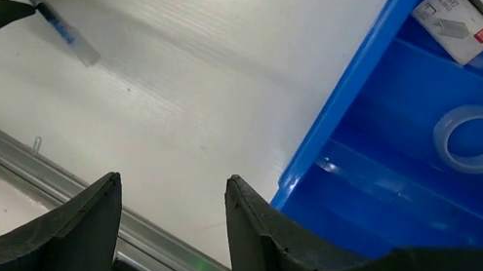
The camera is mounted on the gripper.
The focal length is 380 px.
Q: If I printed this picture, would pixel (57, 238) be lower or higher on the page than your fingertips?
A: lower
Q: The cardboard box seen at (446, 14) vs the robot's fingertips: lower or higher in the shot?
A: higher
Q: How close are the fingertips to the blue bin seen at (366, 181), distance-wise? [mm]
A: ~258 mm
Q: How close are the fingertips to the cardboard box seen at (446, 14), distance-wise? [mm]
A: ~249 mm
